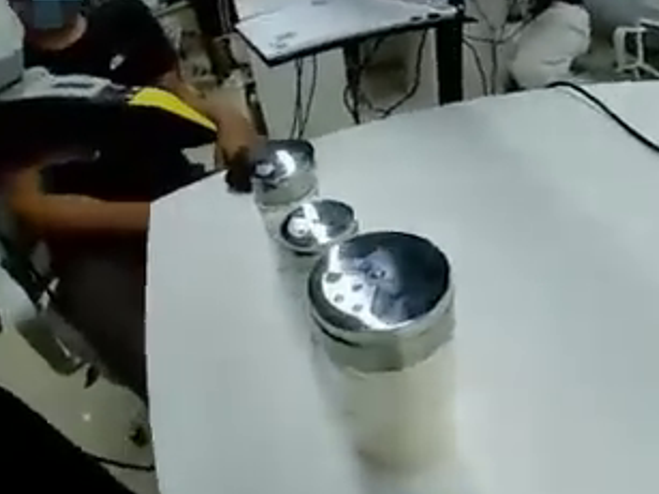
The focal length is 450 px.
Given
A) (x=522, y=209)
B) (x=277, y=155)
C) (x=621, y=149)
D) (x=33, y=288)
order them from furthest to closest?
(x=33, y=288) > (x=621, y=149) > (x=522, y=209) > (x=277, y=155)

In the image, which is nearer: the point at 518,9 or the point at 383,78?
the point at 518,9

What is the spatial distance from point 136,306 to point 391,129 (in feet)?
1.534

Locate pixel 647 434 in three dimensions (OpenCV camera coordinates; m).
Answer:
(0.183, 0.103, 0.197)

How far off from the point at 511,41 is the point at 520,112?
162.3cm

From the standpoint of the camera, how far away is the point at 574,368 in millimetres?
245

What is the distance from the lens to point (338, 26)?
0.552 m

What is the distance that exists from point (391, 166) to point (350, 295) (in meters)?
0.327

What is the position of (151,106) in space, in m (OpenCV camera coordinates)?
(-0.088, -0.072, 0.203)

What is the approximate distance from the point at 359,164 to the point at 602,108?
13.55 inches

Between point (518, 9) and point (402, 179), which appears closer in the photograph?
point (402, 179)

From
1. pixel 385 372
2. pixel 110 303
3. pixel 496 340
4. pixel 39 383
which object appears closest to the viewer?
pixel 385 372

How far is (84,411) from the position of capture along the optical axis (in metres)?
1.240

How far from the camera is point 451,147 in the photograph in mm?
477

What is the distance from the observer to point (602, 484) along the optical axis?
184 mm

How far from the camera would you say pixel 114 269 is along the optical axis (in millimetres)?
700

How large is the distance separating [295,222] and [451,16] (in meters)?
0.444

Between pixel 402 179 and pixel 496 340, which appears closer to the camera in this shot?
pixel 496 340

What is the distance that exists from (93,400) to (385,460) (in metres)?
1.360

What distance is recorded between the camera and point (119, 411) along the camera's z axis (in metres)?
1.196

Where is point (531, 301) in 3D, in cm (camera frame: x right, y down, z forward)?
(14.1, 3.5, 29.3)

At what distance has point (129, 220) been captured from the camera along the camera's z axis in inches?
26.73

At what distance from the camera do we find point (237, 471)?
0.241 m
